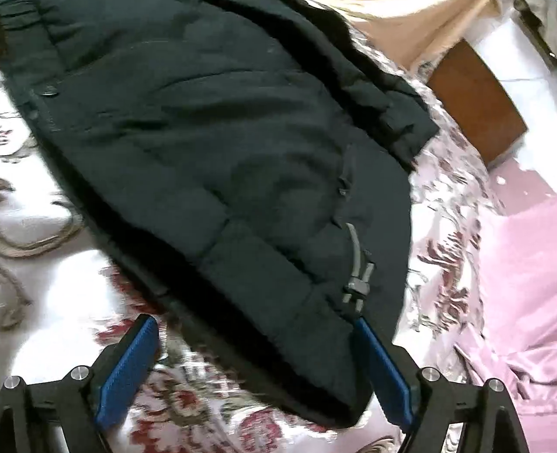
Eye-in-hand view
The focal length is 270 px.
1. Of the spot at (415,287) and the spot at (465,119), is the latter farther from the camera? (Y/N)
Y
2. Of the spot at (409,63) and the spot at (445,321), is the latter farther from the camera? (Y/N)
N
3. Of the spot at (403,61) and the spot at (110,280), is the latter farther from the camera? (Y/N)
N
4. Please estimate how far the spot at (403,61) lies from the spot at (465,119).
0.53 m
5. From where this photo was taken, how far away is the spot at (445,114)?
1.21 m
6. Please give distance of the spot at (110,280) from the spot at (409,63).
1.81 m
